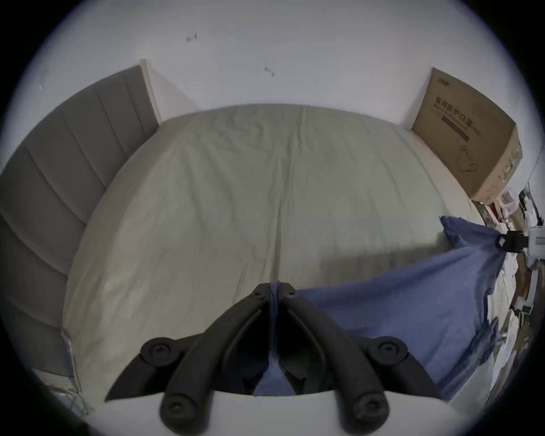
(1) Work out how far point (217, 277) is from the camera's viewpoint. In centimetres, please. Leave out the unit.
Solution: 21.4
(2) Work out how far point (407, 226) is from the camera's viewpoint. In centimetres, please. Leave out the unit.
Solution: 26.1
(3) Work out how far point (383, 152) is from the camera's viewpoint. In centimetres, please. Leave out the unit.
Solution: 42.4
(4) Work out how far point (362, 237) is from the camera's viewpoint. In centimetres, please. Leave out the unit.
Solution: 25.0
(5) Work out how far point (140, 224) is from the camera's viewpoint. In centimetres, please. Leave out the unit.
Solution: 26.2
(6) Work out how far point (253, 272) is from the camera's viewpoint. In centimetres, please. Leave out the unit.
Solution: 21.9
